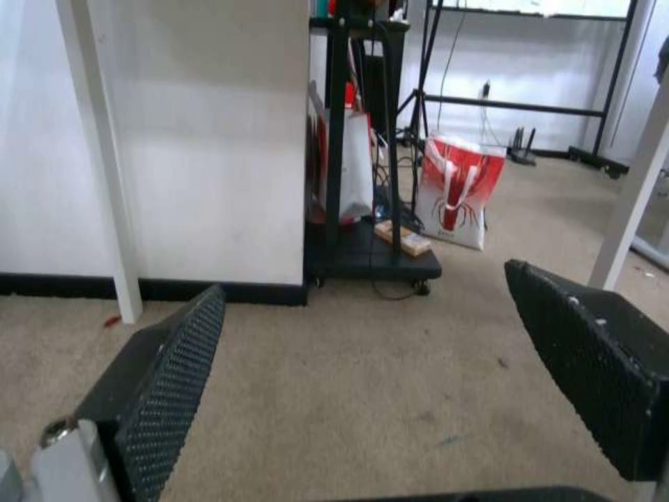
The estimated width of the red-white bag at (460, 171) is 0.26 m.
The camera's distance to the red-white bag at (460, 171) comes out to 1.26 m.
